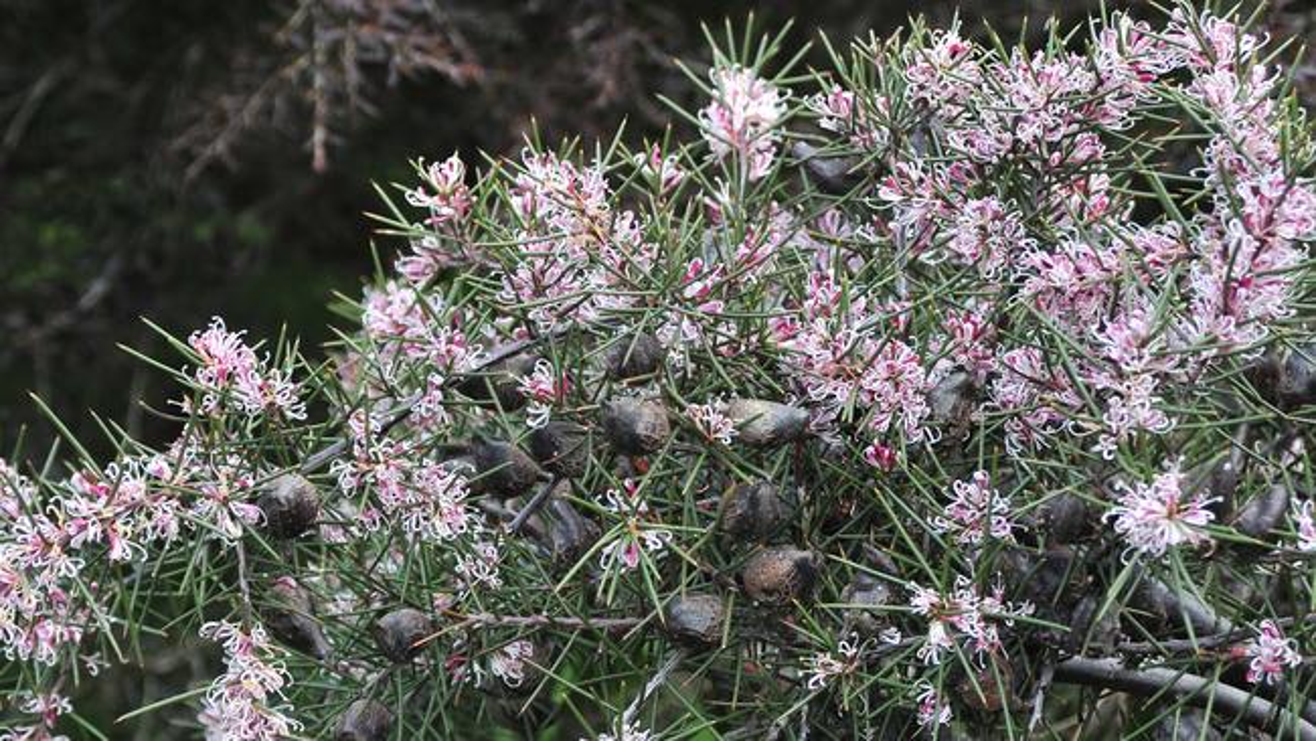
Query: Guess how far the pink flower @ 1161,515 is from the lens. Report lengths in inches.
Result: Depth: 27.7 in.
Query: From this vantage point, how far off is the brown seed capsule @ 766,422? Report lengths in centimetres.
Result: Around 76.2 cm.
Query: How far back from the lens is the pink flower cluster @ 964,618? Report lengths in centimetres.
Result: About 75.5 cm from the camera.
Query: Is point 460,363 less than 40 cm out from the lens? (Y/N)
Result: N
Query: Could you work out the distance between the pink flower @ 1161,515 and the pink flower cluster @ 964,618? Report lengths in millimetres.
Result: Approximately 79 mm.
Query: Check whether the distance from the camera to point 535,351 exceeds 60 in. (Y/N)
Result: N
